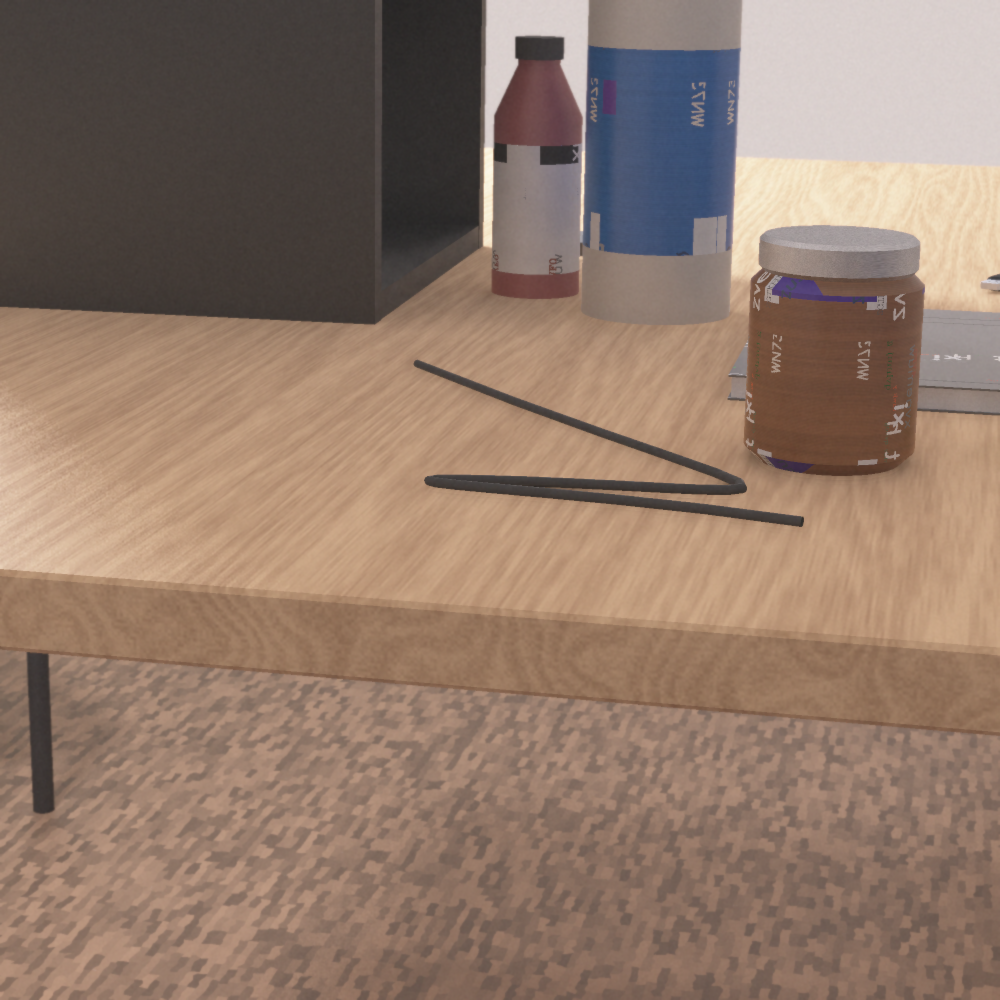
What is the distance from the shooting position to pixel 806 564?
0.796 m

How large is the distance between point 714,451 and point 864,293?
0.105 meters

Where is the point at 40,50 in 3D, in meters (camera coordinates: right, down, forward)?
(-0.261, -0.255, 1.250)

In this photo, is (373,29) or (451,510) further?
(373,29)

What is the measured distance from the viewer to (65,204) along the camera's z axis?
4.168ft

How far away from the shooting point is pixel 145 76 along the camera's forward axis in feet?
4.078

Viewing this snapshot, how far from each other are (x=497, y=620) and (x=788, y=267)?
24.9 centimetres

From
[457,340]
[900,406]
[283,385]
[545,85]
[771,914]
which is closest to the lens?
[900,406]

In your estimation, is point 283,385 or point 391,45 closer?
point 283,385

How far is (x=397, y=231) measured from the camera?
4.956 ft

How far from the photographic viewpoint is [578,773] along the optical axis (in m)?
3.037

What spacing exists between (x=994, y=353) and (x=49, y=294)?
1.775ft

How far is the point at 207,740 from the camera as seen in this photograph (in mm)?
3138

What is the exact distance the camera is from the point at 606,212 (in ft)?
4.146

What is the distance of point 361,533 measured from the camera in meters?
0.828

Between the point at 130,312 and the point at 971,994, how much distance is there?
150.8 centimetres

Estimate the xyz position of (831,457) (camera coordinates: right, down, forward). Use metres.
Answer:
(0.138, -0.018, 0.917)
